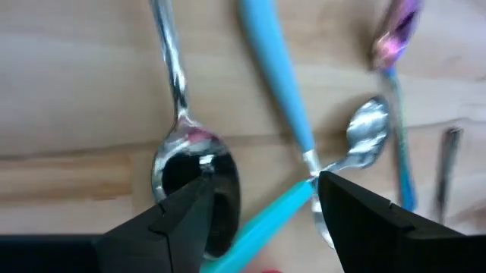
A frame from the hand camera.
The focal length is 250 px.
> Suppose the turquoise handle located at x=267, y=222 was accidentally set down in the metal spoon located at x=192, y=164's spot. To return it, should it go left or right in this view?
right
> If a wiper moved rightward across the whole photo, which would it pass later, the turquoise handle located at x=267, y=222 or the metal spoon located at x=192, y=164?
the turquoise handle
